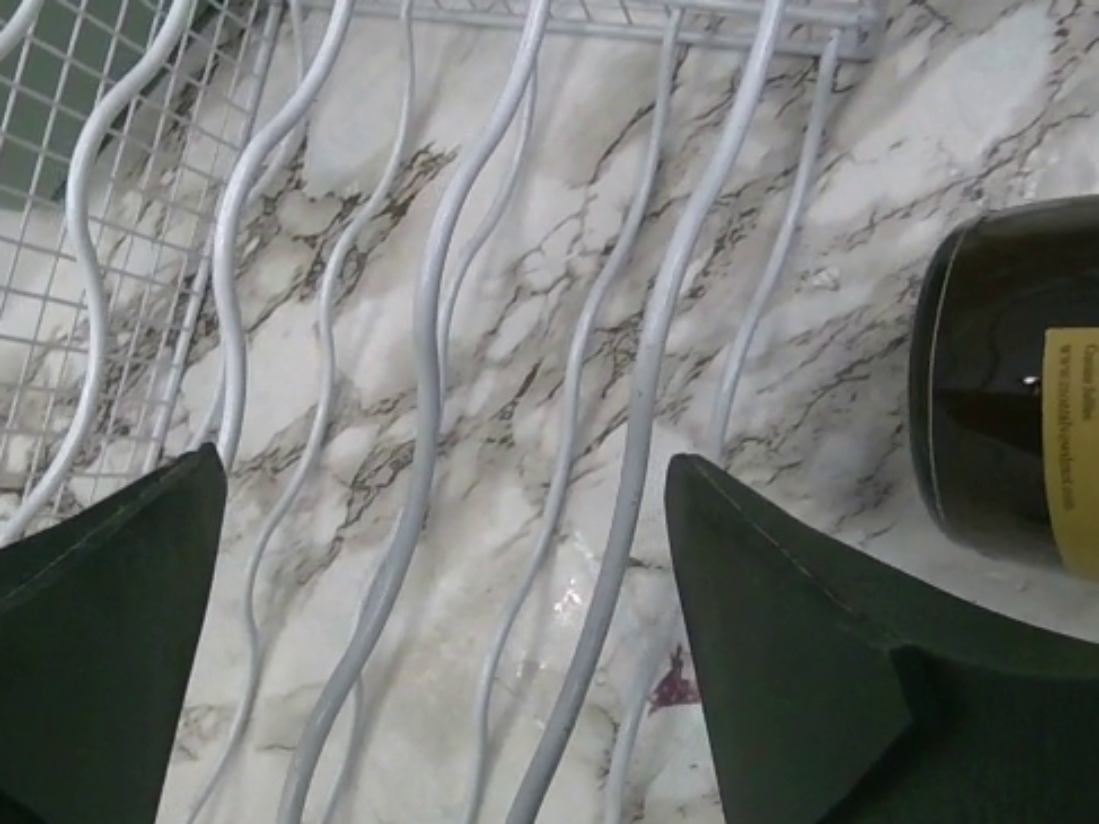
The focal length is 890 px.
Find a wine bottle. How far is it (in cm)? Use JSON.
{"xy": [1054, 323], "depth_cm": 14.2}
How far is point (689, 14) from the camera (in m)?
0.256
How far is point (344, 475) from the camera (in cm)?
27.9
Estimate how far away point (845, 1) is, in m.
0.239
